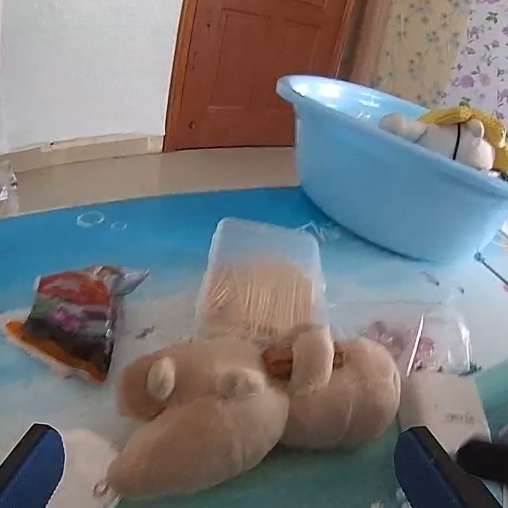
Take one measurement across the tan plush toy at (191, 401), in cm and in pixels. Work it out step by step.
True span ≈ 4.9 cm
Opposite edges: (182, 342), (204, 488)
Apparent span = √((204 − 182)² + (488 − 342)²) = 148 px
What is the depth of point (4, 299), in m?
0.200
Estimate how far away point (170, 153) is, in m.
1.670
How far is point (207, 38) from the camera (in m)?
1.387
